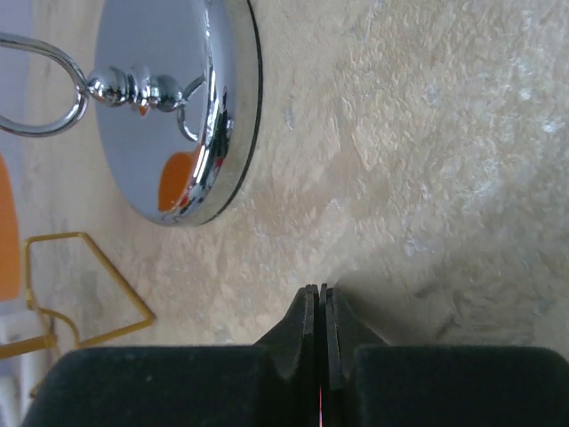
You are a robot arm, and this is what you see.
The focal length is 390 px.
measured depth of the spot at pixel (93,101) ... 333 millimetres
closer: the spot at pixel (287,76) or the spot at pixel (432,28) ... the spot at pixel (432,28)
the spot at pixel (425,190)–the spot at pixel (432,28) distance ... 49 millimetres
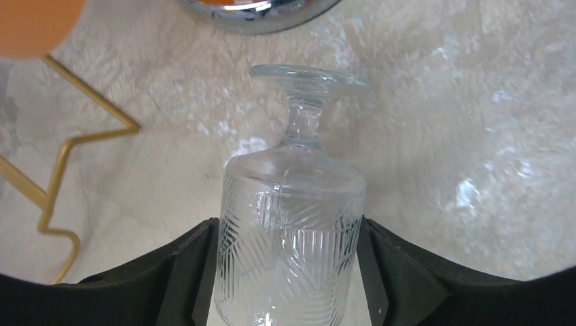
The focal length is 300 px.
measured depth of the spot at pixel (295,157) ... 126 millimetres
closer: the spot at pixel (129,30) or the spot at pixel (468,165) ... the spot at pixel (468,165)
the spot at pixel (481,102)–the spot at pixel (129,30) distance ... 211 millimetres
